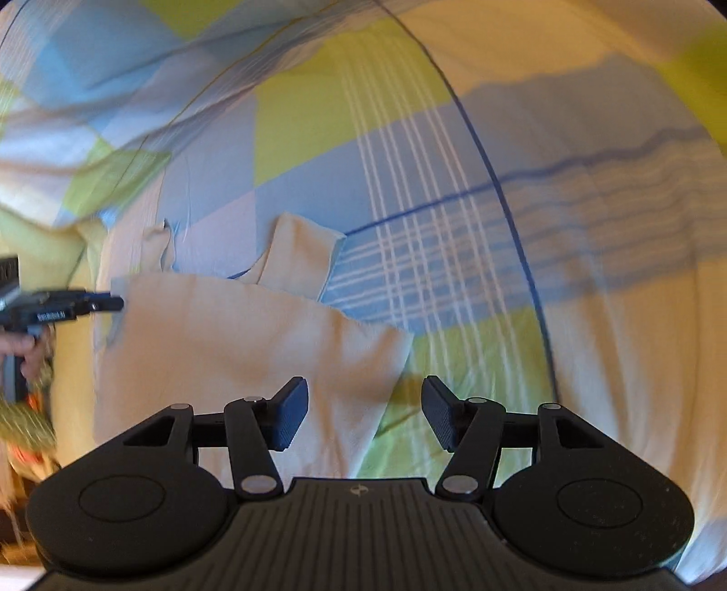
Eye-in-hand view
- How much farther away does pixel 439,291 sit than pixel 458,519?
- around 107 millimeters
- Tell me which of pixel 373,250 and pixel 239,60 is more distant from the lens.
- pixel 239,60
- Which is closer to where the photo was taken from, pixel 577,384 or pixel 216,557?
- pixel 216,557
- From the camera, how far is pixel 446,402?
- around 103 millimeters
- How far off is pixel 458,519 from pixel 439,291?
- around 116 millimeters
